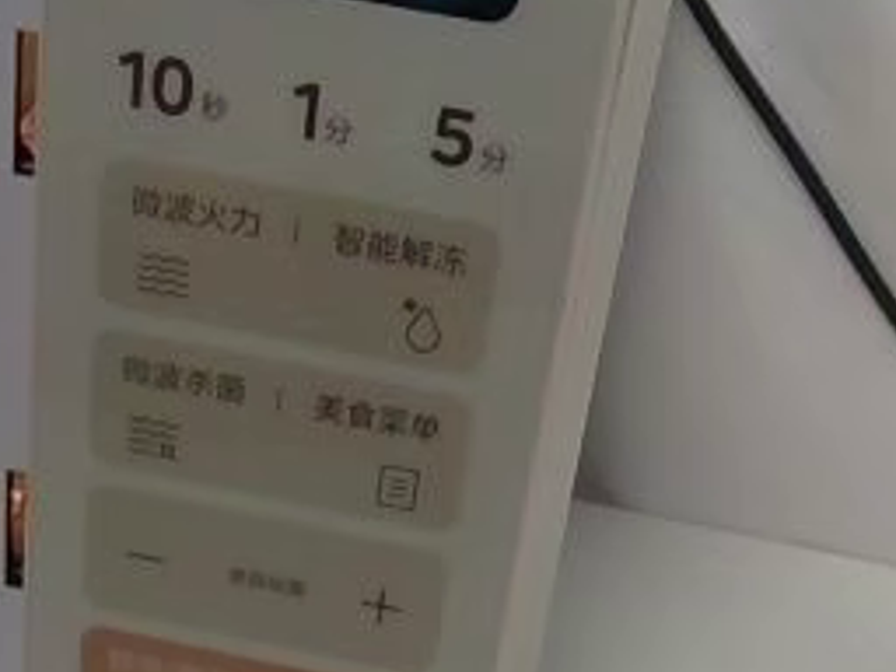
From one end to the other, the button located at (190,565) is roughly 6.0 cm.
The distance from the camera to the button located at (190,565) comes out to 22.7 cm.
